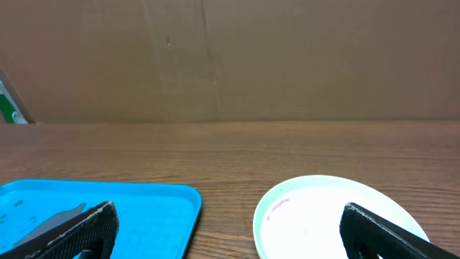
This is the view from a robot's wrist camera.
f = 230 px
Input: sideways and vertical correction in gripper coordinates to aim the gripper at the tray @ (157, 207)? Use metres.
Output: Aligning the claw with the tray @ (157, 207) in the gripper frame takes 0.113 metres to the left and 0.194 metres down.
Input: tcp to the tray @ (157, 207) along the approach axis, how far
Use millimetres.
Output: Roughly 209 millimetres ahead of the tips.
